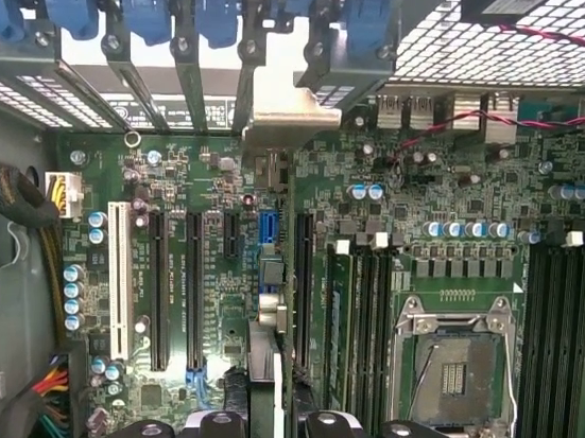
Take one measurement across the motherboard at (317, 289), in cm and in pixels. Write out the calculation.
Physical span ≈ 27.0 cm
Edge pixels: (66, 285), (526, 293)
Span in pixels = √((526 - 66)² + (293 - 285)²) = 460 px
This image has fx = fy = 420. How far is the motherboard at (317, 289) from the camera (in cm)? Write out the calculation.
Distance from the camera = focal length · physical span / span in pixels = 420 · 27.0 / 460 = 24.7 cm
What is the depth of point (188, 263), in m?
0.237
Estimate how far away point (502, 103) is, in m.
0.210
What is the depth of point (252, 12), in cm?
12.2
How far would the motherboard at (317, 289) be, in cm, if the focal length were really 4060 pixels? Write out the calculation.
Distance from the camera = focal length · physical span / span in pixels = 4060 · 27.0 / 460 = 238.3 cm
